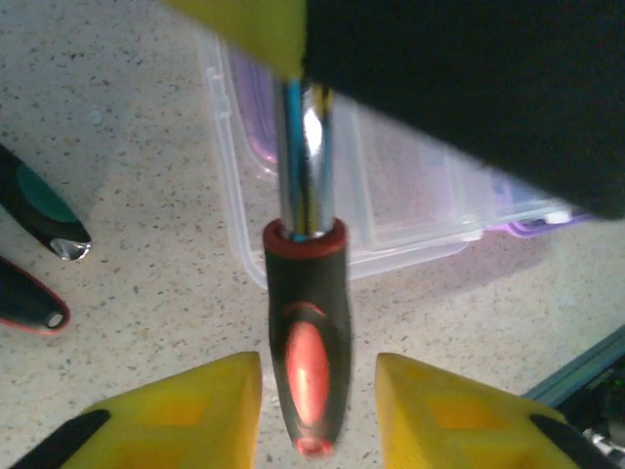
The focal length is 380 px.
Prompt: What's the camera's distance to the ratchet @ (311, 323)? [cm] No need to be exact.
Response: 7

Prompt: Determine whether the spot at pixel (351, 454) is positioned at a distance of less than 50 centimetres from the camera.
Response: yep

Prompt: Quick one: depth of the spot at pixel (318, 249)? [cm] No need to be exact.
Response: 7

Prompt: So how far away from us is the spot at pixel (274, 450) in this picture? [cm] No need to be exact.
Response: 23

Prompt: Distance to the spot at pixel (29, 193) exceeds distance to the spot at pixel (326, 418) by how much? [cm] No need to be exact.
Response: 8

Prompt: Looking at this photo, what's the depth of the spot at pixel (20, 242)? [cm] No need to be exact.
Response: 18

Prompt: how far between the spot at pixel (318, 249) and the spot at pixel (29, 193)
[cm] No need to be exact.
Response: 16

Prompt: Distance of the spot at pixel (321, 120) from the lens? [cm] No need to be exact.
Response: 6

